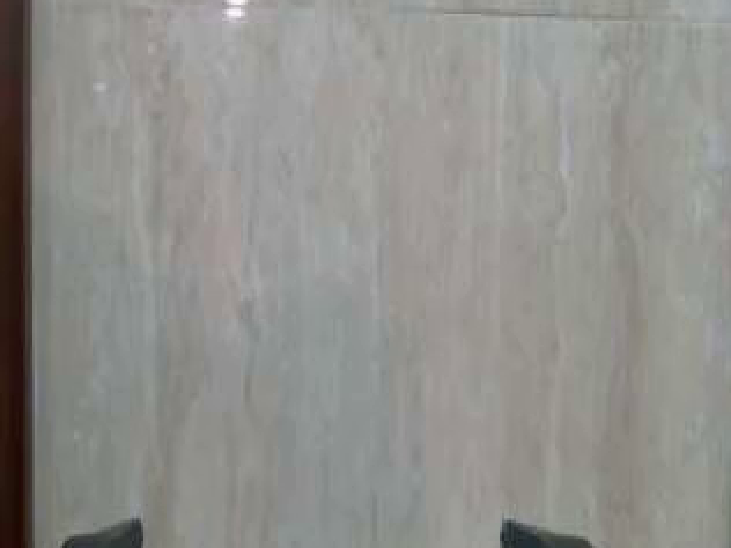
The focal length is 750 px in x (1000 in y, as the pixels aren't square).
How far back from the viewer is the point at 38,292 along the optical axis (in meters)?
0.51

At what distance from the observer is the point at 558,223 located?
0.56 m

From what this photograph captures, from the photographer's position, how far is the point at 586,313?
566 millimetres

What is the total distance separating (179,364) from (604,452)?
0.32 meters

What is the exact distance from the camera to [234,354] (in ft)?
1.74

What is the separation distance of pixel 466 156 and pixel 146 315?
24.4 cm

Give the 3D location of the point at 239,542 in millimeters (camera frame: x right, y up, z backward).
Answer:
(-92, -145, -531)

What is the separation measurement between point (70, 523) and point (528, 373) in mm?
341

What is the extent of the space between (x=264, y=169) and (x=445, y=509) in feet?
0.74

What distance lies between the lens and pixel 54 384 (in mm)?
511

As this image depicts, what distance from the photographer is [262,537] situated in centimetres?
53.3

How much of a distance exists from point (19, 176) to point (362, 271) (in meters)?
0.24

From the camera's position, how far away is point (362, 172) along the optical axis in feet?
1.77

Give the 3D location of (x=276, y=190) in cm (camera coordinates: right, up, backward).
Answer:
(-6.5, 4.5, -53.1)

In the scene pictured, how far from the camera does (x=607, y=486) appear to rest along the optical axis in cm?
57.0

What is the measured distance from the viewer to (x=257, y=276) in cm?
53.0

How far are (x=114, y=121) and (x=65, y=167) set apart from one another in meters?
0.04

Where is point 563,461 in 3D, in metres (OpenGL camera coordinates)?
(0.143, -0.103, -0.565)
